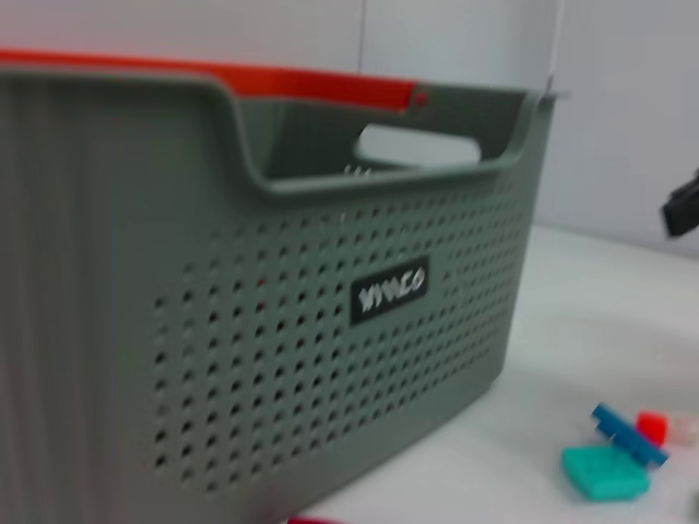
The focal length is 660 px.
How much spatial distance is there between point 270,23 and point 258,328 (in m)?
0.36

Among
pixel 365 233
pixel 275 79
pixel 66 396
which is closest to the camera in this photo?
pixel 66 396

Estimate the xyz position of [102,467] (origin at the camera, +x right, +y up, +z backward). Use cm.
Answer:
(-8.0, -6.7, -22.3)

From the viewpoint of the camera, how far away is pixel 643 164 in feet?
2.82

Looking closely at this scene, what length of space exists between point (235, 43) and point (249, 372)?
0.34 meters

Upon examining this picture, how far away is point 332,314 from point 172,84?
4.74 inches

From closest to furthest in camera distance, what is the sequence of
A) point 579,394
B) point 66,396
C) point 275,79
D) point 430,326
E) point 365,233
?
point 66,396 < point 365,233 < point 430,326 < point 579,394 < point 275,79

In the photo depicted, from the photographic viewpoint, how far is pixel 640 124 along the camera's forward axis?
2.792 ft

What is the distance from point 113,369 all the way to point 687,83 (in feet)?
2.66

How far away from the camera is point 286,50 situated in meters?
0.56

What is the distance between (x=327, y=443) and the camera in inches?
11.74

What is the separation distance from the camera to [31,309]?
19.7 cm

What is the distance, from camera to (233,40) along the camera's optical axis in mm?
517

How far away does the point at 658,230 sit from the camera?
0.86m

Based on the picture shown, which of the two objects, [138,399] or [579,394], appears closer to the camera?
[138,399]

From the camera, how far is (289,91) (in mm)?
547

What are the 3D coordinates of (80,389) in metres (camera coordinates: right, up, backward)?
(-0.082, -0.039, -0.210)

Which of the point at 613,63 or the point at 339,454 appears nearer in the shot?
the point at 339,454

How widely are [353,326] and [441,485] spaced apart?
0.10 m

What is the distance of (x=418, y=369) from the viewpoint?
1.113 feet

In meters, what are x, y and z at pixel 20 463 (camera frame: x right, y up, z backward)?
(-0.105, -0.064, -0.218)

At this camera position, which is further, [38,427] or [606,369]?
[606,369]

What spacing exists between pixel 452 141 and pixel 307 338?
0.56 metres
